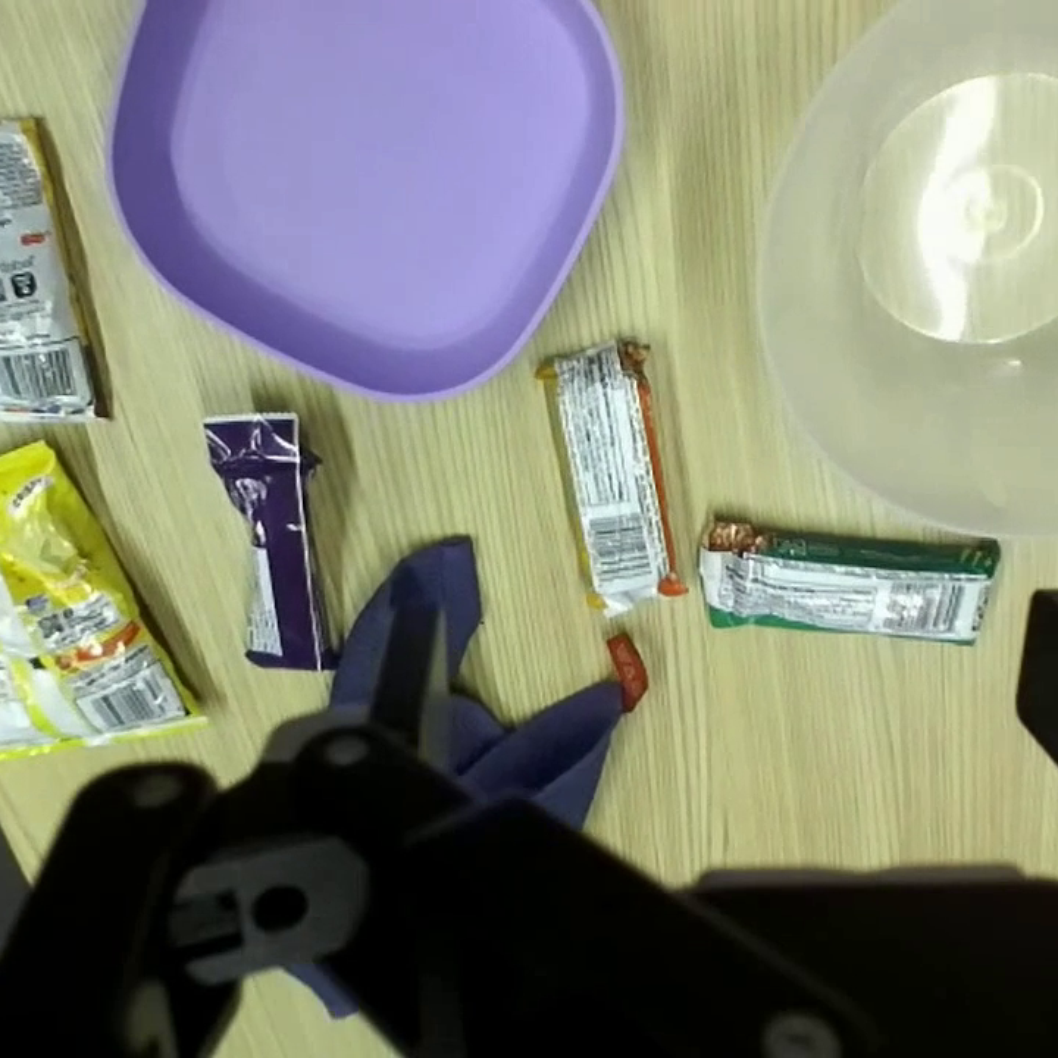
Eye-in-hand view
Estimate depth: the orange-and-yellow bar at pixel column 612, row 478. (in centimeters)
46.0 centimeters.

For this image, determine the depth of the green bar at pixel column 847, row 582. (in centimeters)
47.4 centimeters.

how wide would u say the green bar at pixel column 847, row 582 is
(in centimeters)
4.4 centimeters.

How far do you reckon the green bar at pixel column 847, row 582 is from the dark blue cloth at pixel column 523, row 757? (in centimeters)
18.2 centimeters.

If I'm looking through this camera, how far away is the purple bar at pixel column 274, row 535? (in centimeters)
47.5 centimeters.

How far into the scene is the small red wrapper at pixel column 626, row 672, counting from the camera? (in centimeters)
51.0 centimeters.

